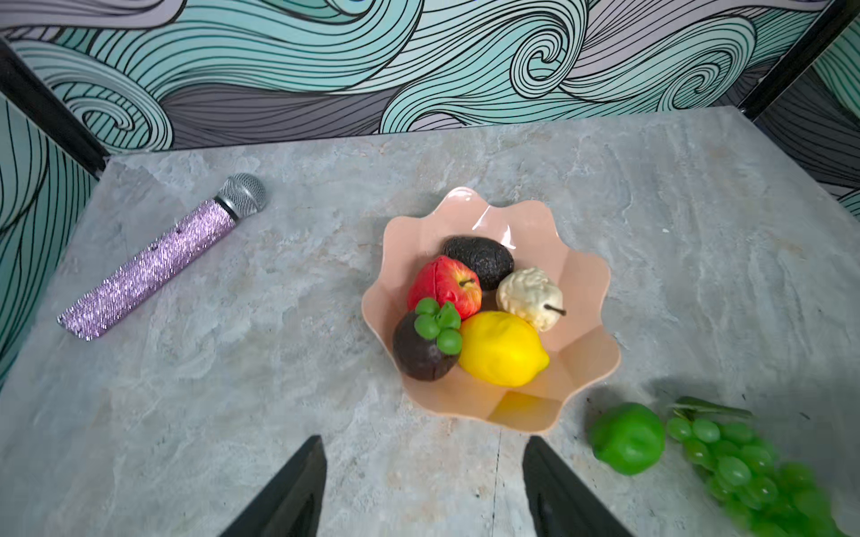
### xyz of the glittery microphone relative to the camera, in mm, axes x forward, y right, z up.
[331, -313, -2]

